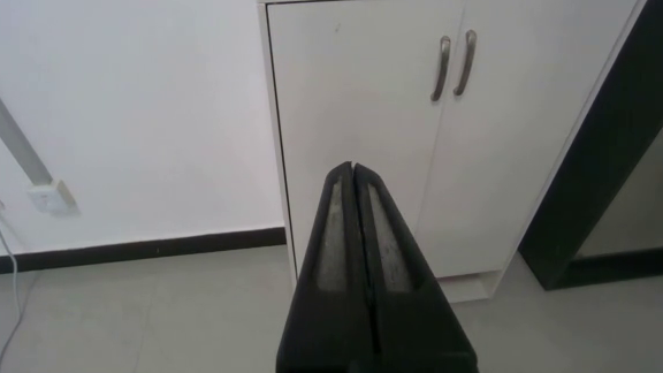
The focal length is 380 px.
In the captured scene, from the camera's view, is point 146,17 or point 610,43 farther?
point 146,17

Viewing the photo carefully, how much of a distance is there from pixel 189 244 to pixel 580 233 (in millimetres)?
912

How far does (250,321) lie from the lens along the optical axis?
0.874m

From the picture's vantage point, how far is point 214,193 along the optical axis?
89.4cm

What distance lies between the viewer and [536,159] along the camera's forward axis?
624 millimetres

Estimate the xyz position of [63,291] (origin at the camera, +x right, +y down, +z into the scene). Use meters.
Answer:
(-0.670, 0.263, 0.924)

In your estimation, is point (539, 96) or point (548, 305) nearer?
point (539, 96)

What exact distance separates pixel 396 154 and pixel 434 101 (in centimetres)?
9.3

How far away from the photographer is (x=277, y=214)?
3.158 ft

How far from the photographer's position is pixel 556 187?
85.9 cm

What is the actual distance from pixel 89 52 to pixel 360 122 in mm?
502

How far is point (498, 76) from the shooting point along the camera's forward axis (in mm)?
506

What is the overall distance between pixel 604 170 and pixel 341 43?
599mm

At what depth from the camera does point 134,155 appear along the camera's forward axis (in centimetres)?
79.5

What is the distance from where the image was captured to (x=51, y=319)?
34.41 inches

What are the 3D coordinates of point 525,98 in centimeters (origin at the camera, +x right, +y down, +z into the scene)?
(27.0, -12.3, 53.8)

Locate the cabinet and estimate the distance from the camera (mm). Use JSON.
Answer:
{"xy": [417, 130], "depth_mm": 534}

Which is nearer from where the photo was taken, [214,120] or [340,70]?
[340,70]
